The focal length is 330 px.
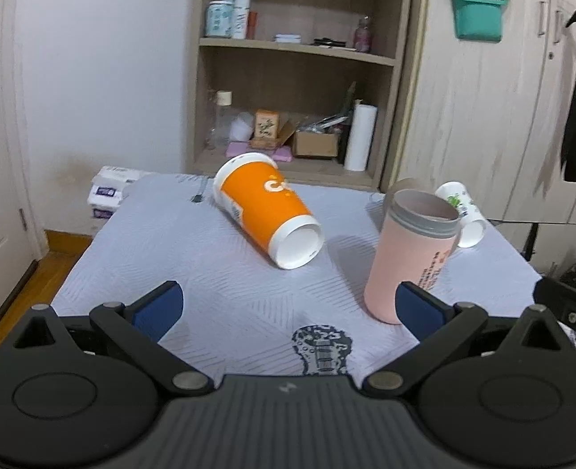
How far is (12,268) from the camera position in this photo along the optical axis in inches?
41.63

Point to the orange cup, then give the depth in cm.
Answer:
[266, 210], 34.2 cm

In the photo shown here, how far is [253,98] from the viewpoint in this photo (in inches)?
38.40

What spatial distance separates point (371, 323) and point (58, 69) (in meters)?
1.332

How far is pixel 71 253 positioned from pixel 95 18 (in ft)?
3.447

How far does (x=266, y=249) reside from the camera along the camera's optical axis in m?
0.339

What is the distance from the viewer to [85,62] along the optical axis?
0.927 meters

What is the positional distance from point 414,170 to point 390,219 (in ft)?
1.874

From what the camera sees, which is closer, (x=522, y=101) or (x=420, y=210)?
(x=420, y=210)

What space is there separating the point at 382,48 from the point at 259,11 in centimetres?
39.2

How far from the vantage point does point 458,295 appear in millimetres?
338

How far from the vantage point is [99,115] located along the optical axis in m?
1.039

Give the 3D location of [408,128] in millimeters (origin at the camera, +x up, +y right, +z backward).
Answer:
(241, 280, -707)

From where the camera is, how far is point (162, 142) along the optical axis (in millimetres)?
1109

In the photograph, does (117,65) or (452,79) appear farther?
(117,65)

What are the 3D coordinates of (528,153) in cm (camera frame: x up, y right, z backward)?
(21.1, 67.7, -73.6)

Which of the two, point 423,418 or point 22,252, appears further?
point 22,252

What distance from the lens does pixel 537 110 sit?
0.669 metres
